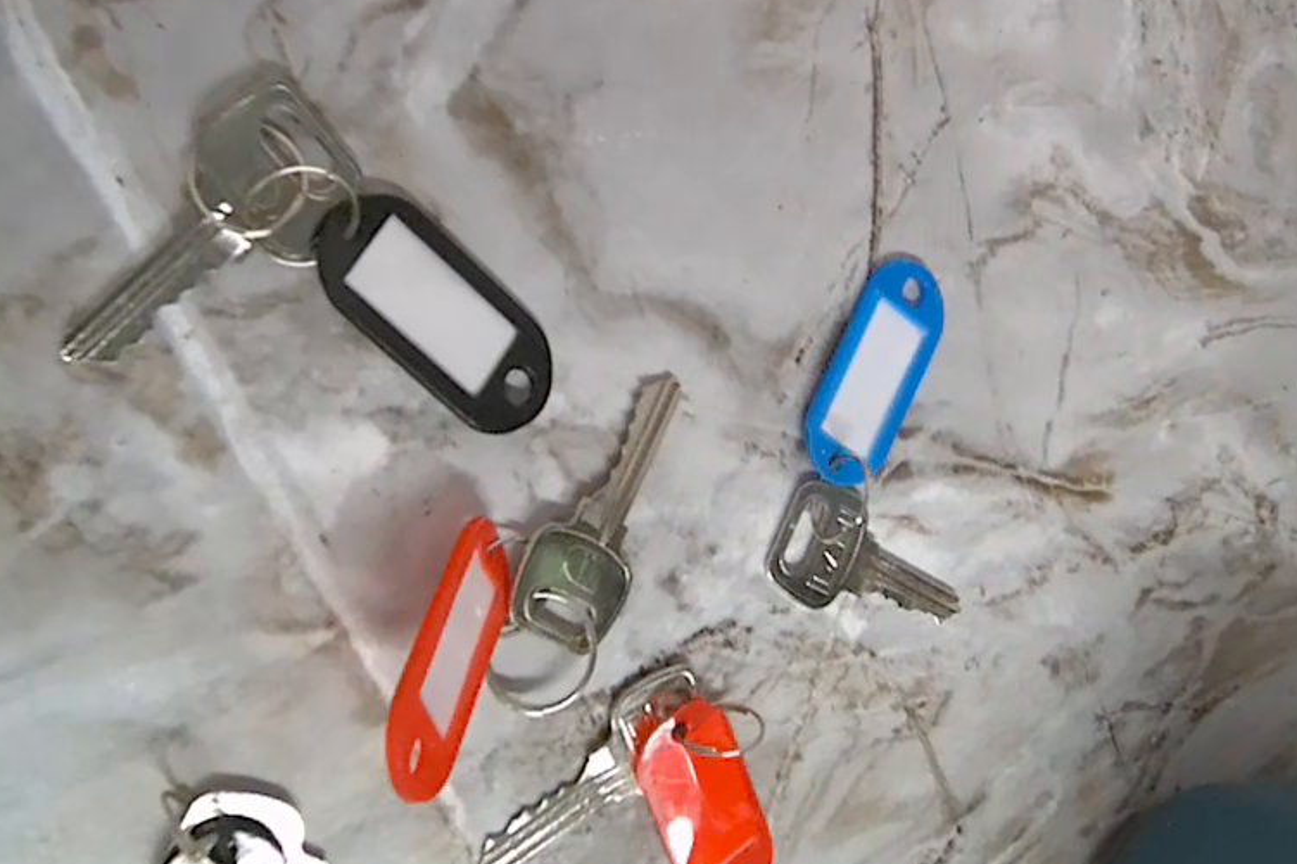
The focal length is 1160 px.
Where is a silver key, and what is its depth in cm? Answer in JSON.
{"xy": [822, 548], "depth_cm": 24.9}
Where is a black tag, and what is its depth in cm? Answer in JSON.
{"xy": [408, 282], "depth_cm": 19.9}
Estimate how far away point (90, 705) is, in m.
0.187
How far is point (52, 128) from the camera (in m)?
0.177
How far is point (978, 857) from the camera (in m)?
0.280
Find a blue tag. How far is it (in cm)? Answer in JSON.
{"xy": [892, 332], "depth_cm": 24.9}
